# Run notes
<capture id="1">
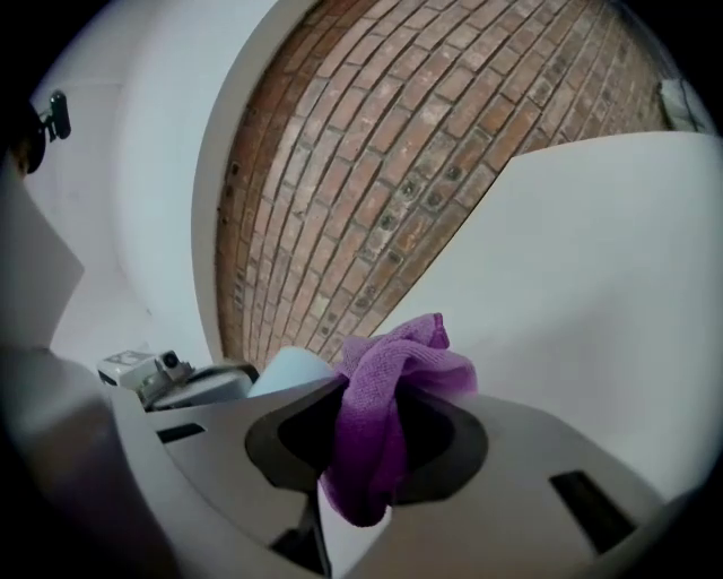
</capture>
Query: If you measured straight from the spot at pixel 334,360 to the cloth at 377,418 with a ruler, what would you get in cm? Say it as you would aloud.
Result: Sixty-eight centimetres
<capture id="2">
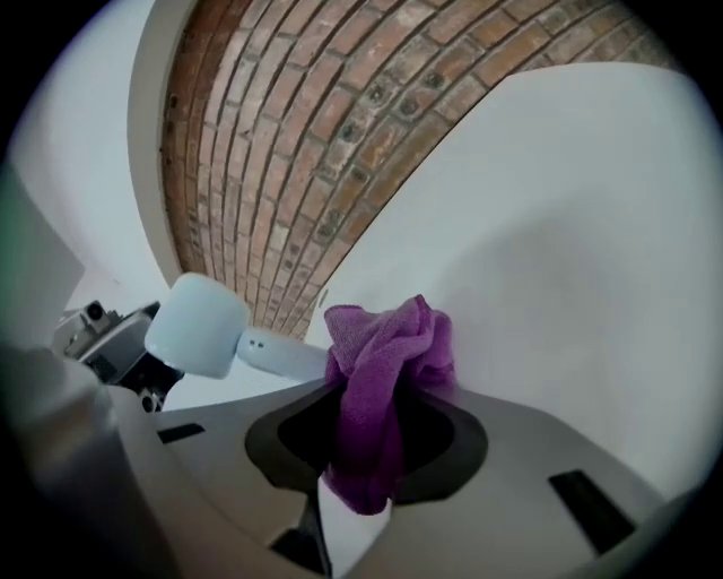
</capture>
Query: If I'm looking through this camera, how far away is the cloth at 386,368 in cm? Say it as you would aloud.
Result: Nine centimetres
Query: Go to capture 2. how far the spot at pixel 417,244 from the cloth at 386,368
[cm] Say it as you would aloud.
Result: Seventeen centimetres
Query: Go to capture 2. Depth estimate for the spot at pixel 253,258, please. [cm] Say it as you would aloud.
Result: Fifty-five centimetres
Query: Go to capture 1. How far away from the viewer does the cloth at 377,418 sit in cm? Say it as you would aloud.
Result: Eight centimetres
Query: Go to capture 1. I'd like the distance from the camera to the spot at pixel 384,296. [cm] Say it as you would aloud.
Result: Fifty centimetres
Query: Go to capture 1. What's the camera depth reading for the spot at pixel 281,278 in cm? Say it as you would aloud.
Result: Fifty-six centimetres
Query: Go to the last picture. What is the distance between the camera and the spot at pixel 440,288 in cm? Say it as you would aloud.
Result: Sixteen centimetres
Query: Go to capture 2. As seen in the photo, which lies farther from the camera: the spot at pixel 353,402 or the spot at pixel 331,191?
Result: The spot at pixel 331,191
